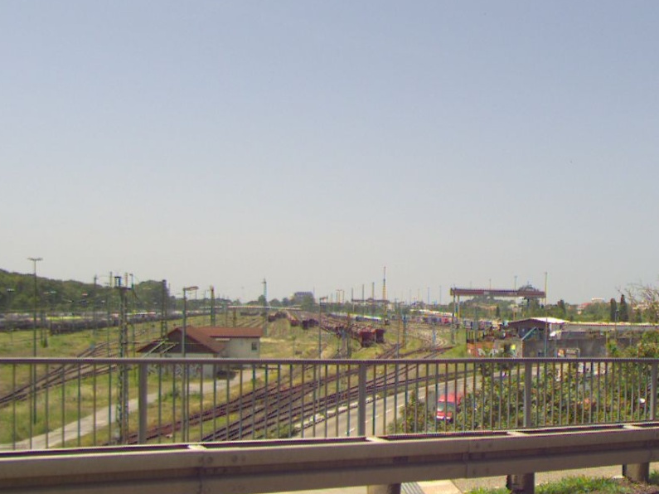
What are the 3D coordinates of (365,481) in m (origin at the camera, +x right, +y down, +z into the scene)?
(0.25, 1.56, 5.58)

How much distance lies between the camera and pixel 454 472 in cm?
592

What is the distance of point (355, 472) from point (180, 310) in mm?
40161

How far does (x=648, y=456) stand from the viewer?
22.2ft

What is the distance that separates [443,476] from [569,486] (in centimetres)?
172

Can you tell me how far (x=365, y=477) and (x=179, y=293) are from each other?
40.1m

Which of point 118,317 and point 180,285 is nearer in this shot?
point 180,285

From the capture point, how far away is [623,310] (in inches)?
796

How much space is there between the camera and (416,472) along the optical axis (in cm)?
574

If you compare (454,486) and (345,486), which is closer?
(345,486)

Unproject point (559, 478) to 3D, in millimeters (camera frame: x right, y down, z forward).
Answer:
(2079, 2011, 7079)

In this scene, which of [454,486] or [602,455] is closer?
[602,455]

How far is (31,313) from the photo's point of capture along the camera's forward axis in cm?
6510

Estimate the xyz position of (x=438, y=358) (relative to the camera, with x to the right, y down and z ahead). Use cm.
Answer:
(126, 124, 937)

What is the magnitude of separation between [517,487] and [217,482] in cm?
264

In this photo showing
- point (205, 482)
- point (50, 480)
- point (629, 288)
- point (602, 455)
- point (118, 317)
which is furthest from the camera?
point (118, 317)

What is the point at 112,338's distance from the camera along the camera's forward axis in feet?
173

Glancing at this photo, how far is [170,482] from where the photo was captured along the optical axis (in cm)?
513

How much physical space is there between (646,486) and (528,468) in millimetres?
1377

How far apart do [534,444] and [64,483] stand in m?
3.49

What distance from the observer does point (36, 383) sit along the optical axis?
7608 mm

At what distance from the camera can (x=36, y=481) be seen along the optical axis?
4826 millimetres

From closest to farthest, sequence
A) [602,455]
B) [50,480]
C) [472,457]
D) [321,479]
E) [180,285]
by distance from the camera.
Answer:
[50,480] < [321,479] < [472,457] < [602,455] < [180,285]
